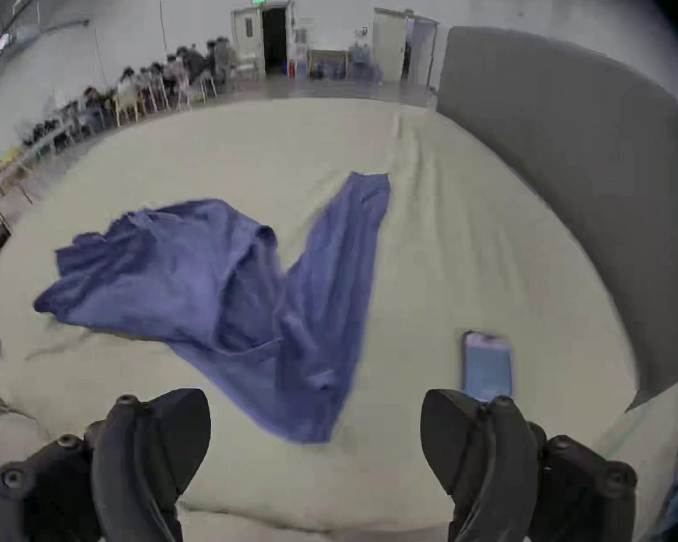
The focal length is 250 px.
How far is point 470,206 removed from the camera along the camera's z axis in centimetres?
49.2

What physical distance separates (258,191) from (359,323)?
0.33 m

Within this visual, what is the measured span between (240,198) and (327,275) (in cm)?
26.0

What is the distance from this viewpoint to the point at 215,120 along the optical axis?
83.2 centimetres

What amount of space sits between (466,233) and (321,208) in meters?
0.28

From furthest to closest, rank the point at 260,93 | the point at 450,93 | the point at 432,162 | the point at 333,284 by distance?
1. the point at 260,93
2. the point at 450,93
3. the point at 432,162
4. the point at 333,284

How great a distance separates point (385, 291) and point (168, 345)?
303 millimetres

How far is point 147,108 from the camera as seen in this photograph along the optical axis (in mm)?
3363

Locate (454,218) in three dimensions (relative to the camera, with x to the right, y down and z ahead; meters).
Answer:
(0.232, -0.104, 0.454)

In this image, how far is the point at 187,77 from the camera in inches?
114.79

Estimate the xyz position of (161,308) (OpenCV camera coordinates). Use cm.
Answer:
(-23.4, 4.9, 26.8)

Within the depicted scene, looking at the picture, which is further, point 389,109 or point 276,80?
point 276,80

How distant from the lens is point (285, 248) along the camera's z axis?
14.35 inches

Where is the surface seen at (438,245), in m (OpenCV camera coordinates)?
(0.172, -0.044, 0.403)

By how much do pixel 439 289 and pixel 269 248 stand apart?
0.26 meters

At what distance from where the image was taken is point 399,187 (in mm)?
503

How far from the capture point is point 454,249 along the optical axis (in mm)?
401

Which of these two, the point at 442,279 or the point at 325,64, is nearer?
the point at 442,279

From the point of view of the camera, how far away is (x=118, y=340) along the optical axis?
0.24 meters

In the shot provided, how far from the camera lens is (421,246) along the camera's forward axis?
397 millimetres

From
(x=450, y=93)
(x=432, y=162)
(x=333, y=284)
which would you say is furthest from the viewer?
(x=450, y=93)

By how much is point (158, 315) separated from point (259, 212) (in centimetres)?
24.4

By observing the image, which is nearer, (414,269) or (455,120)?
(414,269)
